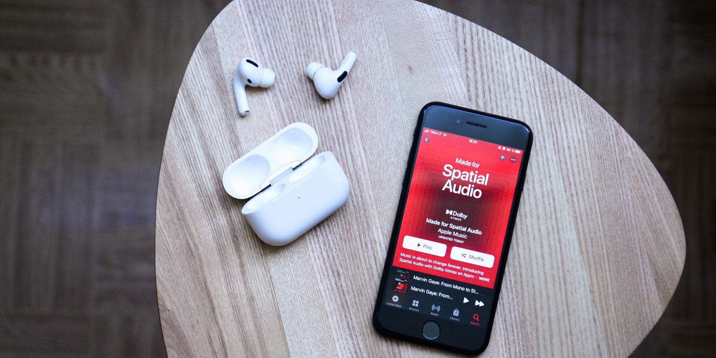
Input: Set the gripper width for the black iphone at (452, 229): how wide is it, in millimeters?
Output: 64 mm or so.
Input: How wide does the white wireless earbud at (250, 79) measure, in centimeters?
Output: 2.1 cm
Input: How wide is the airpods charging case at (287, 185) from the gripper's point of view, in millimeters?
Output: Close to 58 mm.
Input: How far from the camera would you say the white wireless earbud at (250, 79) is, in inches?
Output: Approximately 14.5 in.
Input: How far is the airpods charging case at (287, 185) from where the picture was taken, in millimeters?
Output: I'd say 362 mm.
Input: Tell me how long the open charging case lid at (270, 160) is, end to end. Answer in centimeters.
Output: Around 6.0 cm long.
